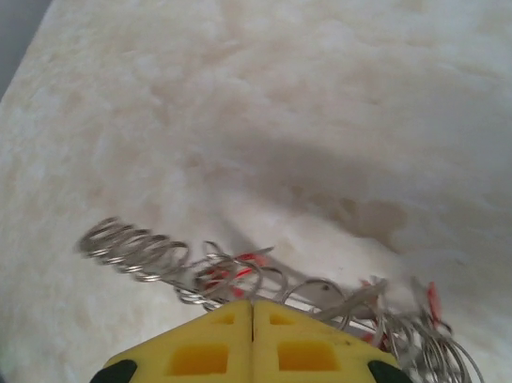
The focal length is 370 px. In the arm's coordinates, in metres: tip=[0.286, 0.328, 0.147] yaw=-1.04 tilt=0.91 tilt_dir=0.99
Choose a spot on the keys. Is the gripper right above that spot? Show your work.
Keys: at (233, 272)
Going straight down, the gripper lands at: (374, 313)
Offset right in the image ≈ -0.092 m
Offset up in the image ≈ 0.027 m
Image right, in the arm's axes = (cos(yaw), sin(yaw)) = (cos(-1.04), sin(-1.04)) = (0.506, -0.862)
Image up, in the arm's axes = (-sin(yaw), cos(yaw)) = (0.862, 0.506)
Move = offset right × image right + offset up × image up = -0.092 × (0.506, -0.862) + 0.027 × (0.862, 0.506) = (-0.023, 0.093) m
Goal = tip + move = (0.286, 0.328) + (-0.023, 0.093) = (0.263, 0.421) m
Length of the move = √((-0.023)² + 0.093²) = 0.096 m
Lined up (within 0.02 m)? 0.096 ≥ 0.02, so no
